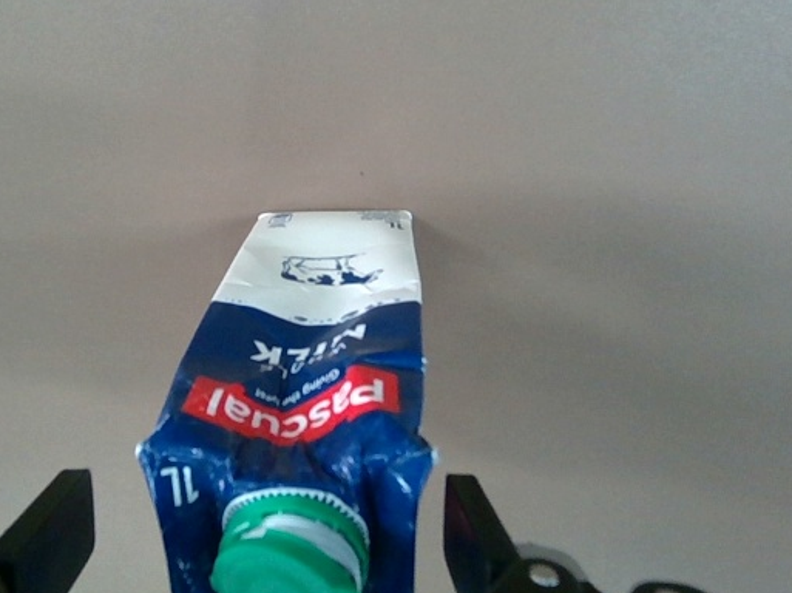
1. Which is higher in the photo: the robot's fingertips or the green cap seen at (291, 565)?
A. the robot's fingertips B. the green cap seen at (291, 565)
A. the robot's fingertips
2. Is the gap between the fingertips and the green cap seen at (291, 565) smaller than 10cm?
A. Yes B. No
A. Yes
